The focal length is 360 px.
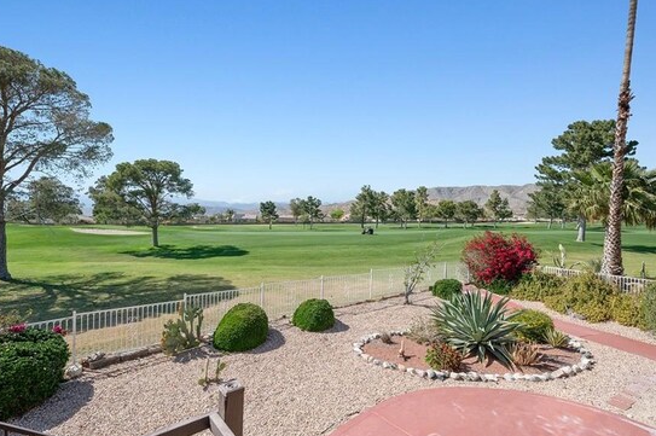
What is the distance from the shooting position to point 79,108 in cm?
1843

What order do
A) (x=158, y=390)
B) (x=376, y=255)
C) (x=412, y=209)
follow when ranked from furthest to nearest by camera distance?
1. (x=412, y=209)
2. (x=376, y=255)
3. (x=158, y=390)

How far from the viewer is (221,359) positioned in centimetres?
797

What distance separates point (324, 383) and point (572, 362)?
5571mm

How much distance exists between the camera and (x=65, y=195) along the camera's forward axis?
18867 millimetres

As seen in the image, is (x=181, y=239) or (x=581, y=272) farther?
(x=181, y=239)

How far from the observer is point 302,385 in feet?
22.2

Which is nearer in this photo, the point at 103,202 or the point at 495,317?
the point at 495,317

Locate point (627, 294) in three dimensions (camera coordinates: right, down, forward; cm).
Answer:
(948, 242, 1119)

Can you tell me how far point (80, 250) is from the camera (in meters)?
30.4

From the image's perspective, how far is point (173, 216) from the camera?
34409mm

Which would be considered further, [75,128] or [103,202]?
[103,202]

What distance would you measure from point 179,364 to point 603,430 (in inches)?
306

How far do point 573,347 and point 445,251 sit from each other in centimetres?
2072

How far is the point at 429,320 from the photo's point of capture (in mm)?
9655

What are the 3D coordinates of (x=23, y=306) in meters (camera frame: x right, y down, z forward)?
(-11.21, 3.27, 13.12)

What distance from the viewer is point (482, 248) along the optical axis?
48.2ft

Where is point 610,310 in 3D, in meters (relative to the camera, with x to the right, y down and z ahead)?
(8.73, 2.89, 10.90)

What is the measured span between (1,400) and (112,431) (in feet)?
6.04

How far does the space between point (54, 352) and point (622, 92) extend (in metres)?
17.0

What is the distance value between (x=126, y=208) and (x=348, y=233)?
96.0ft

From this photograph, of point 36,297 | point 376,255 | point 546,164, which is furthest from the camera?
point 546,164

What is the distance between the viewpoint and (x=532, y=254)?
14084mm
